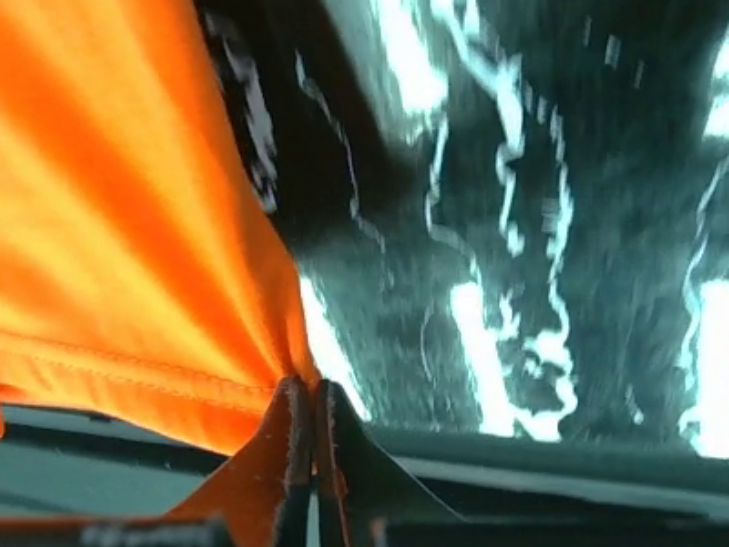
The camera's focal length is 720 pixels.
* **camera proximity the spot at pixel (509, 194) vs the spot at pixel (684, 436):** The spot at pixel (509, 194).
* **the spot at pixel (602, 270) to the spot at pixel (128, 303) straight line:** 11.4 centimeters.
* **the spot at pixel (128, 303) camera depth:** 18.0 centimeters.
